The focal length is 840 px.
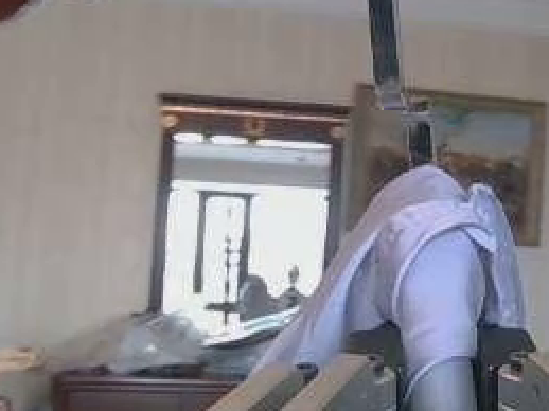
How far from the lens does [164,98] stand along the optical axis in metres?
3.303

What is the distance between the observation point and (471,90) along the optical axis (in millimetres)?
3422

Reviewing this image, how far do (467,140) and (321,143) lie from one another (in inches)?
24.12

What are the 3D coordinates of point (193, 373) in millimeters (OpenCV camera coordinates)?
(-260, 559, 2891)

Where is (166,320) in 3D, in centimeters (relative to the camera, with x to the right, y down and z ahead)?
(-35.9, 39.0, 295.5)

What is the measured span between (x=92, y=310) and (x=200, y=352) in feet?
1.983

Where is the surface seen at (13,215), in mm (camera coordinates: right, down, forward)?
(-976, 30, 3329)

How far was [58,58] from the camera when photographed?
3.371 meters

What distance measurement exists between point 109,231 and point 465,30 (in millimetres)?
1662

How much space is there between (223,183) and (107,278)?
570 mm

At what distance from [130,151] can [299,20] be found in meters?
0.860

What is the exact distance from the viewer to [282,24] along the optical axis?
3411mm

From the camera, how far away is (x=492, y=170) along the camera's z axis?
3391mm

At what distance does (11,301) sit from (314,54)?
59.31 inches

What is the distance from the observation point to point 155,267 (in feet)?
10.745

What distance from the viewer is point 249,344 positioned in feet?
9.569

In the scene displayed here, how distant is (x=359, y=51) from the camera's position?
3.416m

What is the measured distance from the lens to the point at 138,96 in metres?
3.374
